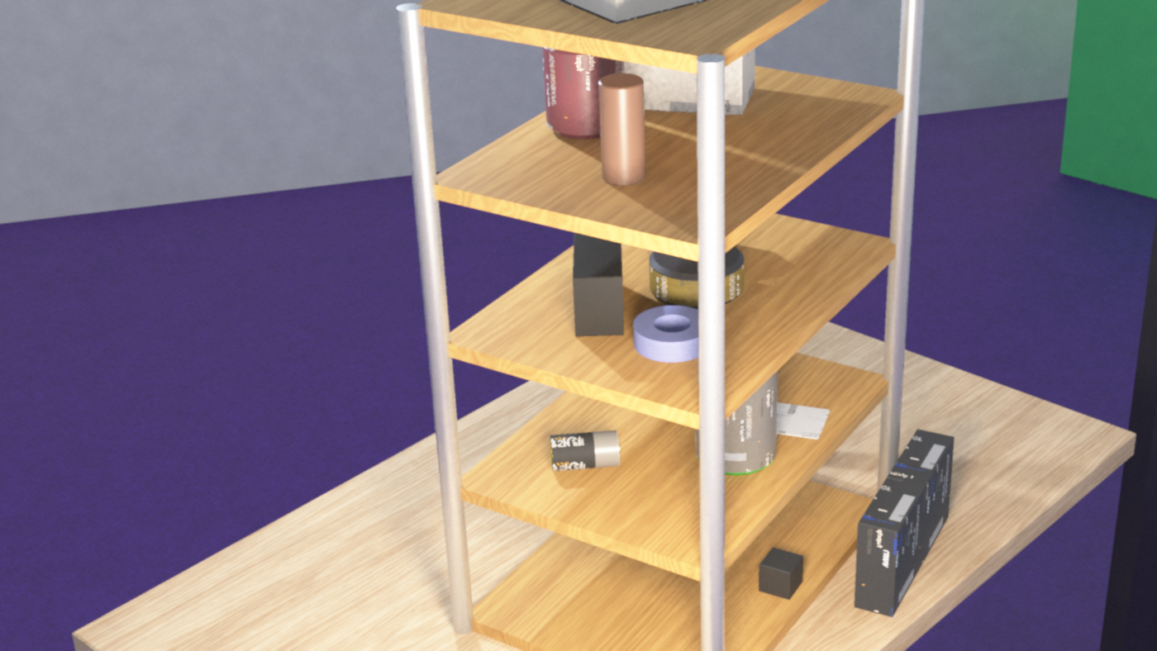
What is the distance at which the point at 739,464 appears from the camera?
5.090ft

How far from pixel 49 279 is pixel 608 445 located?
3.19m

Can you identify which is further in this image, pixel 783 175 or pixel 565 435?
pixel 565 435

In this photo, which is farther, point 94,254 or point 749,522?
point 94,254

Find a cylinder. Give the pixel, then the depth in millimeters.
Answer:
[622,129], 1379 millimeters

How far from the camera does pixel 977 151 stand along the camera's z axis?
16.155 ft

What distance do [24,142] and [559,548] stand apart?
3356 millimetres

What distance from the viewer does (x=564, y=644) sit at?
62.74 inches

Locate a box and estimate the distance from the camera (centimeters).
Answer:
(597, 287), 146.9 centimeters

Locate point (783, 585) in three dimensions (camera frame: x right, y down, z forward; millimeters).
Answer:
(193, 246, 1634)

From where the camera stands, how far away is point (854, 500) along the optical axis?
5.848 feet

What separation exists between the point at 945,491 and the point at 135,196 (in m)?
3.49

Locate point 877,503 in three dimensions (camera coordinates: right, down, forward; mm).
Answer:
(281, 167, 1626)

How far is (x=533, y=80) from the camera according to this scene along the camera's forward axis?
4.88 m

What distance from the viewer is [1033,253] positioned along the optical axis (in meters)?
4.34

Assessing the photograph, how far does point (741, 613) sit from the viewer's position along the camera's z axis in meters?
1.62

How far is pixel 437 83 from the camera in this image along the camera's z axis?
482.5 cm

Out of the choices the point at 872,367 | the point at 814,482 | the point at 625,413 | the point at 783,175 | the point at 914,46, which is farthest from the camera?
the point at 872,367

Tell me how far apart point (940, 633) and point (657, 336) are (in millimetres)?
1764
